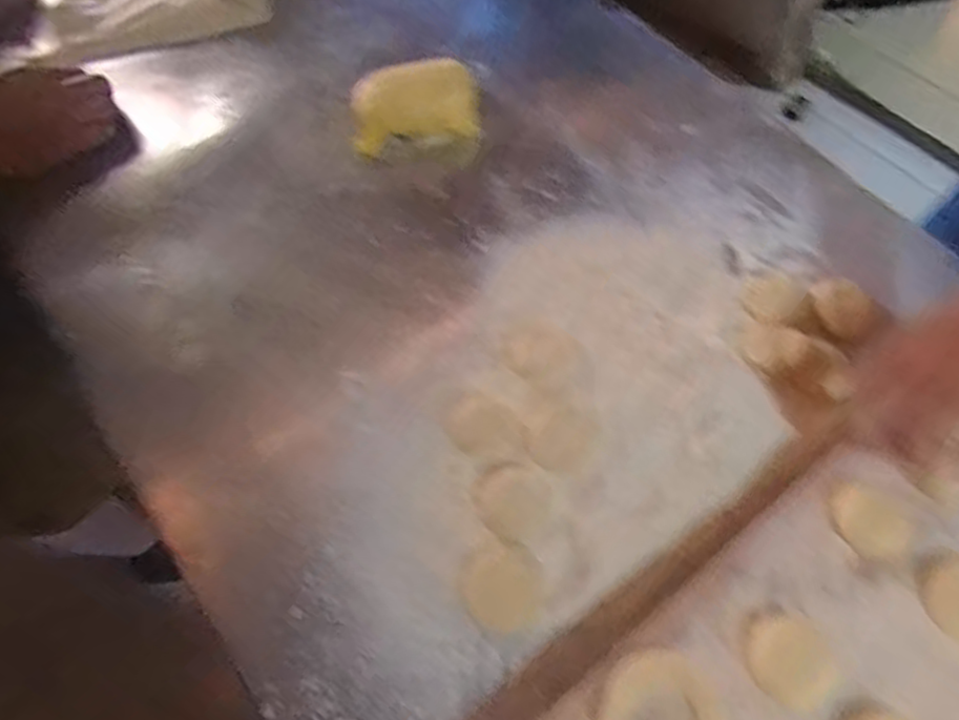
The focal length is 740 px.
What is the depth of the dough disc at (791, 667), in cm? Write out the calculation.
Edge pixels: (791, 612), (791, 709)
Actual span ≈ 5.5 cm
Span in the image = 709 - 612 = 97 px
Depth = focal length · actual span / span in the image = 740 · 5.5 / 97 = 42.0 cm
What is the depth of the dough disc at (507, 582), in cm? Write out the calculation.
Edge pixels: (501, 543), (501, 634)
Actual span ≈ 6.1 cm
Span in the image = 634 - 543 = 91 px
Depth = focal length · actual span / span in the image = 740 · 6.1 / 91 = 49.6 cm
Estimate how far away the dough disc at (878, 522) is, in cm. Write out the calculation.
Edge pixels: (831, 522), (914, 522)
Actual span ≈ 5.3 cm
Span in the image = 914 - 831 = 83 px
Depth = focal length · actual span / span in the image = 740 · 5.3 / 83 = 47.3 cm
